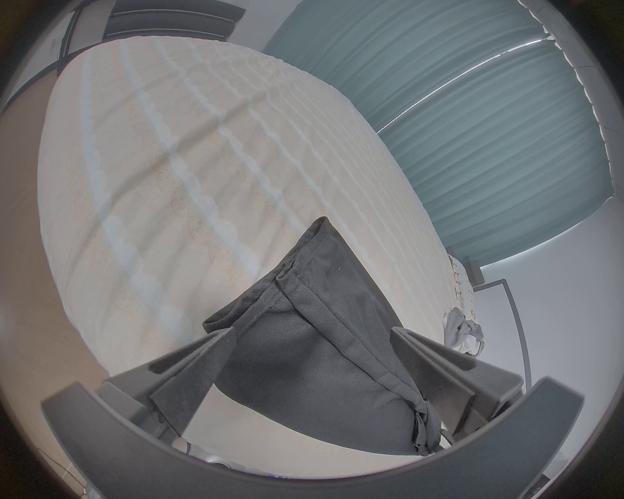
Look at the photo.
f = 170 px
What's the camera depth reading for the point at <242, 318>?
about 10.7cm
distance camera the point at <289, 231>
about 18.4cm
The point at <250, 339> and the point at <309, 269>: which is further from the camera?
the point at <309, 269>
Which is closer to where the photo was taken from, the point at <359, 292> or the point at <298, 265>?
the point at <298, 265>
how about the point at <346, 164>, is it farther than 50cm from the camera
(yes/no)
no
